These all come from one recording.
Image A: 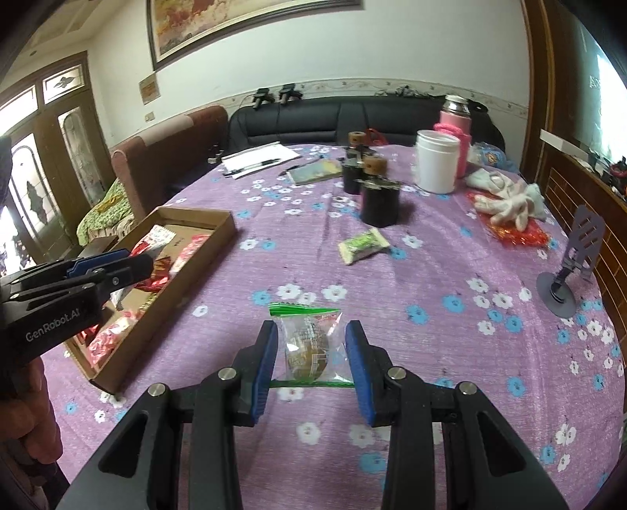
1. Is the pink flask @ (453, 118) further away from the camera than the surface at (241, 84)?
No.
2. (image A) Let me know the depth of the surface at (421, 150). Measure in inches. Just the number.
14.2
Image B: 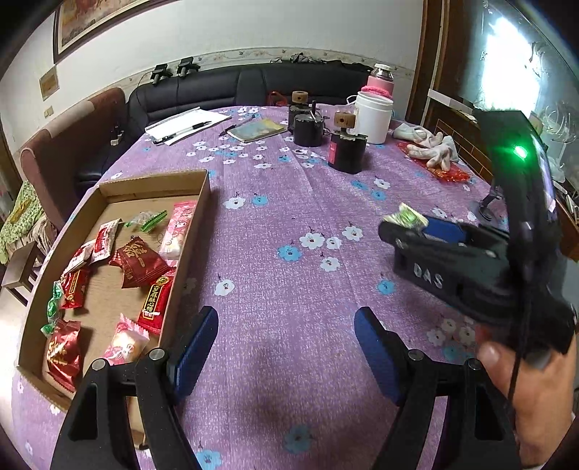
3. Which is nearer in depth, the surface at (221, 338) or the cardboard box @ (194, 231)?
surface at (221, 338)
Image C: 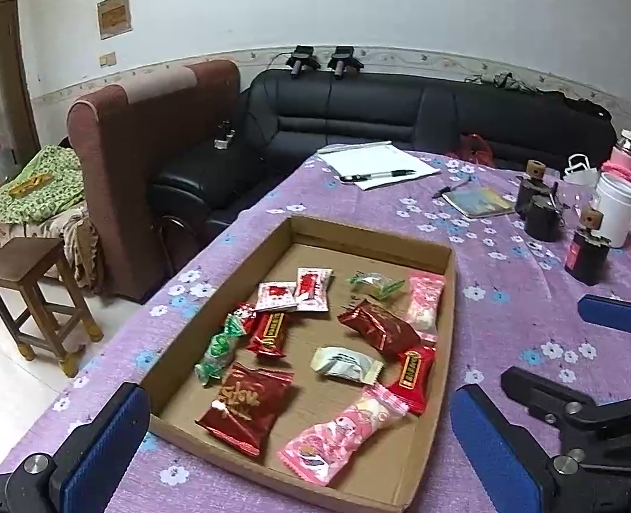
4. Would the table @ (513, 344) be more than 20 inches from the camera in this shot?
No.
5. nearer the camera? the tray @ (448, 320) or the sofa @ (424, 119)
tray
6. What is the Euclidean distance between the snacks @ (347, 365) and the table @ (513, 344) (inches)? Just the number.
6.9
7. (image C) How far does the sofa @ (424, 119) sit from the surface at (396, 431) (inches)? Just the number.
56.1
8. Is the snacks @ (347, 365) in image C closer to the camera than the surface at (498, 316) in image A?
No.
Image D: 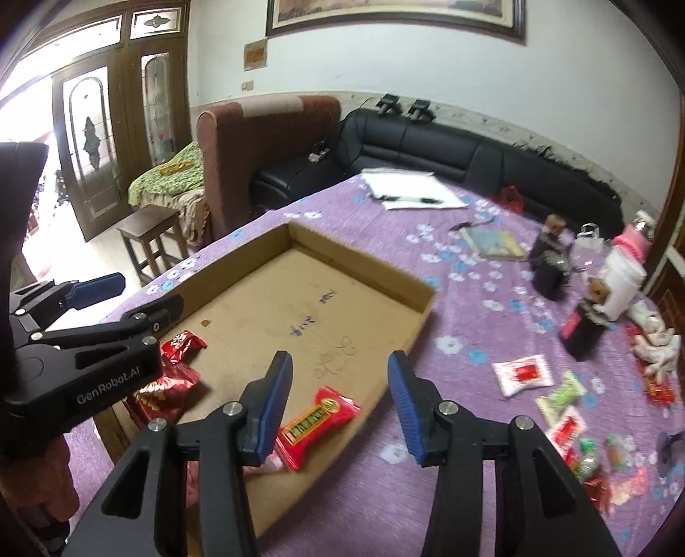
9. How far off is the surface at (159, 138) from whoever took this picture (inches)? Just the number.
82.1
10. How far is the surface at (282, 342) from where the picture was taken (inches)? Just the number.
9.1
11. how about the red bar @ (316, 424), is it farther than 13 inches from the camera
No.
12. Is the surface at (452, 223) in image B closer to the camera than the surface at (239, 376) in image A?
No.
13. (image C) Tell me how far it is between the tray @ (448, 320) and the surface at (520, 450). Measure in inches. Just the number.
9.6
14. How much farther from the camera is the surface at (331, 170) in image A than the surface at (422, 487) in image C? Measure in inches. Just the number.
11.1
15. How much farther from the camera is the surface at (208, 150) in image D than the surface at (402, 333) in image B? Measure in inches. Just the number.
33.2
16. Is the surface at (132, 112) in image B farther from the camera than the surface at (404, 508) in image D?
Yes.
